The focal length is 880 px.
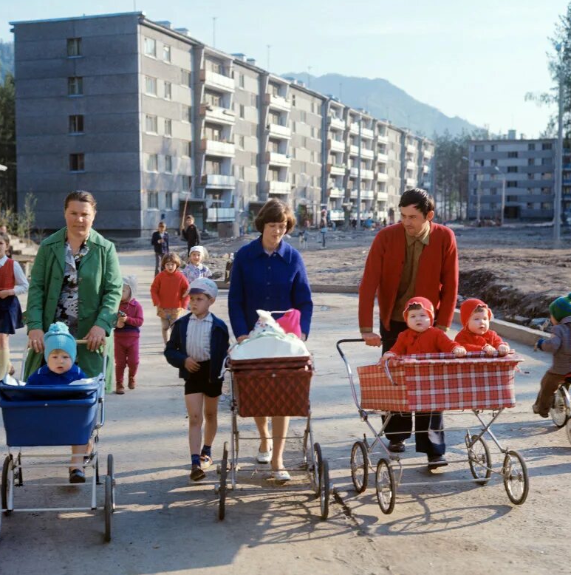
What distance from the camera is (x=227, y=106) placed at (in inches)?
2982

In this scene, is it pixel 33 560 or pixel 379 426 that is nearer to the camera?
pixel 33 560

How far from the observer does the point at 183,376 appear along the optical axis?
6052 millimetres

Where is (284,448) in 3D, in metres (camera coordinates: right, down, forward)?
(-0.01, 1.28, 6.98)

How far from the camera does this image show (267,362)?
529cm

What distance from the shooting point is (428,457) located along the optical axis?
6.29 m

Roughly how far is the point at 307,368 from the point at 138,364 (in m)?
5.16

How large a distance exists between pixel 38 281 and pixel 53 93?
5980cm

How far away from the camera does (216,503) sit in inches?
219

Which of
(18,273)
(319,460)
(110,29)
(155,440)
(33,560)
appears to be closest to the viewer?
(33,560)

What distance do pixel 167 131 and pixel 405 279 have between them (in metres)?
61.0

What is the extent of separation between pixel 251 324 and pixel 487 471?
6.27 ft

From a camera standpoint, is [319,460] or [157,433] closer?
[319,460]

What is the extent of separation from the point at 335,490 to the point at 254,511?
572 millimetres

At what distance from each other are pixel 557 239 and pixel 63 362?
121 ft

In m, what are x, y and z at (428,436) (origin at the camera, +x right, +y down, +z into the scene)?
(1.00, 1.04, 6.14)

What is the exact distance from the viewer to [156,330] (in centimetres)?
1486

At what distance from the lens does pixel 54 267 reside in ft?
19.3

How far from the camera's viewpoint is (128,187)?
6151 centimetres

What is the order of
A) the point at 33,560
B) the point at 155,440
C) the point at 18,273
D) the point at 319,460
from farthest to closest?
1. the point at 18,273
2. the point at 155,440
3. the point at 319,460
4. the point at 33,560

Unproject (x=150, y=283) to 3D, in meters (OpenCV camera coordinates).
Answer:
(-3.99, -0.12, 26.01)

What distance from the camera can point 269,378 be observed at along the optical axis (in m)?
5.29

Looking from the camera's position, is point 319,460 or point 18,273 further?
point 18,273
